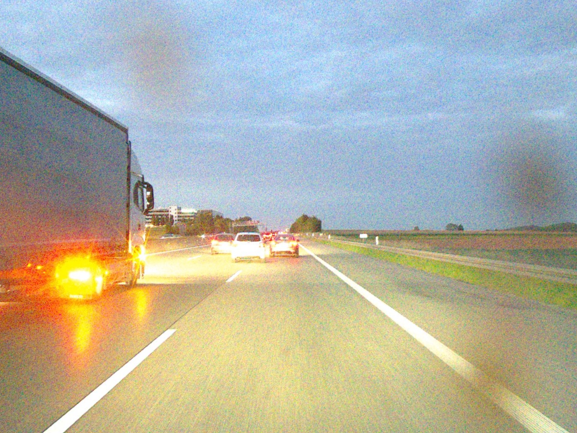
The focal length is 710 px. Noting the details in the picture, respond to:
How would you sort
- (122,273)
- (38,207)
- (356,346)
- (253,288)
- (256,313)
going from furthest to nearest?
(253,288) > (122,273) > (256,313) > (38,207) > (356,346)

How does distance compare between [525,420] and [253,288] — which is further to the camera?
[253,288]

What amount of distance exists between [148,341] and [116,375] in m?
2.34

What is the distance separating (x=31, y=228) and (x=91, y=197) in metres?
3.41

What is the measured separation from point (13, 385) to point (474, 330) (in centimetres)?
694

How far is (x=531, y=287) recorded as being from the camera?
57.7 feet

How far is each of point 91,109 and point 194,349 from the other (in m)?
7.22

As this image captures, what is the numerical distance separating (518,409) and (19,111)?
849 centimetres

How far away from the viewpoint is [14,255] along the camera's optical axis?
10.8 metres

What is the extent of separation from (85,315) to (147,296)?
3766 mm

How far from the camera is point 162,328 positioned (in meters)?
11.1

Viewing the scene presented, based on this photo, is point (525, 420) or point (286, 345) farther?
point (286, 345)

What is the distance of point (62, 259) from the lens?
13.3 meters

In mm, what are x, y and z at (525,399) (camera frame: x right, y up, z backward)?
(2202, -1615, -6482)

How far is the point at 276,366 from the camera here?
316 inches

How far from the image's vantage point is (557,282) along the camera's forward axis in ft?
57.6

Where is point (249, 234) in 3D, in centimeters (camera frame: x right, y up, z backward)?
(-194, -84, -3500)

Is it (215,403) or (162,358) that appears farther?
(162,358)

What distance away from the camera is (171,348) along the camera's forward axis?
9.22m

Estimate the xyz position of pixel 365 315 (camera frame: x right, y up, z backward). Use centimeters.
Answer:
(145, -177, -1317)

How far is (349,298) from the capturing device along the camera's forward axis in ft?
54.8

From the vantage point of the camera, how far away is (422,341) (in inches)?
392

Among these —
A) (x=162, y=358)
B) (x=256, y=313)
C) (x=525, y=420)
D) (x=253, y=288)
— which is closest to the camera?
(x=525, y=420)
